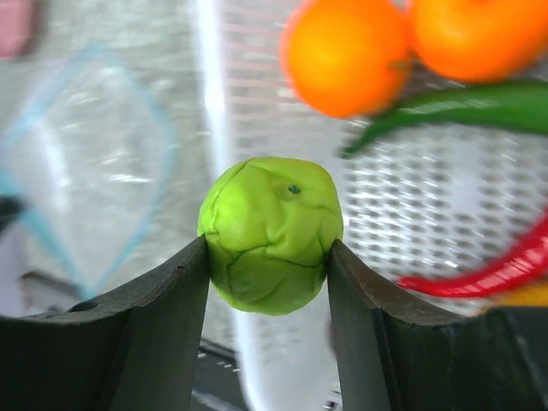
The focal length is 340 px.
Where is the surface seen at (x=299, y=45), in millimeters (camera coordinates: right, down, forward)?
(11, -92, 196)

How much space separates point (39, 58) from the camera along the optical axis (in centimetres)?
48.2

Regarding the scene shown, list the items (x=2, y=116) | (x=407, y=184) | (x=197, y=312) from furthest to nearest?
(x=2, y=116) > (x=407, y=184) > (x=197, y=312)

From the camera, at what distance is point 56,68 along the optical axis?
46.5cm

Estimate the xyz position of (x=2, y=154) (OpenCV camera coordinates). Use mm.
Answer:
(-522, -92, 623)

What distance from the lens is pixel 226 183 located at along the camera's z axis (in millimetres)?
135

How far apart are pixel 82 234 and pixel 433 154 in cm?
52.3

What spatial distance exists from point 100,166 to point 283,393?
38.2cm

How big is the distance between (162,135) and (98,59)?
13.9 cm

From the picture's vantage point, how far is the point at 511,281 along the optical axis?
20.9cm

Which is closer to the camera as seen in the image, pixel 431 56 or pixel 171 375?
pixel 171 375

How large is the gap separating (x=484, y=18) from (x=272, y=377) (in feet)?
0.833

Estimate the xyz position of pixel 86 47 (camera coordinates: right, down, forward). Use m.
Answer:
(-0.245, -0.197, 0.420)

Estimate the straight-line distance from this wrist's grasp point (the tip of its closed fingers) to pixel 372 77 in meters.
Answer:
0.110

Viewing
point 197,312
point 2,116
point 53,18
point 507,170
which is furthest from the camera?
point 2,116

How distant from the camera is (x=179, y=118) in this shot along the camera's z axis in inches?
14.33

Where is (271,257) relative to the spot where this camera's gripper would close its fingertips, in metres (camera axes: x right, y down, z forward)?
(0.002, 0.001, -0.024)

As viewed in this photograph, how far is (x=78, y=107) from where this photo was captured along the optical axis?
45.8 cm

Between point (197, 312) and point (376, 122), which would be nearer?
point (197, 312)

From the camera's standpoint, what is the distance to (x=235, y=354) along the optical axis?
403 millimetres

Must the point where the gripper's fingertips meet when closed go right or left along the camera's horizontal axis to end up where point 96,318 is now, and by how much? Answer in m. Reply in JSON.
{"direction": "left", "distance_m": 0.027}

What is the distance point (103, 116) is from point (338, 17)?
0.362 metres

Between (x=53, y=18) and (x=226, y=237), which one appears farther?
(x=53, y=18)

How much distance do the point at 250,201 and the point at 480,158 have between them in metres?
0.173

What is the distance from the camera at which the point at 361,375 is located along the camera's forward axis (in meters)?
0.083

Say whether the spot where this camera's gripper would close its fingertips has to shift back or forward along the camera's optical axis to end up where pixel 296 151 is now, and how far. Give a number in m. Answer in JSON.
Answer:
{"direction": "forward", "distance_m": 0.096}

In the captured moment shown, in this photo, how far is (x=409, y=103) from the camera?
0.704ft
